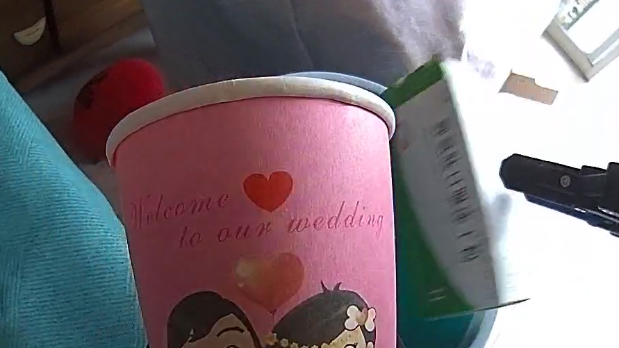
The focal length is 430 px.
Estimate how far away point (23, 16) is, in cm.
42.7
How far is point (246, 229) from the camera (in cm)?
7.7
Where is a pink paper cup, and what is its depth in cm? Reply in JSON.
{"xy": [256, 189], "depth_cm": 7.7}
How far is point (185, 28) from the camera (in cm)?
41.3
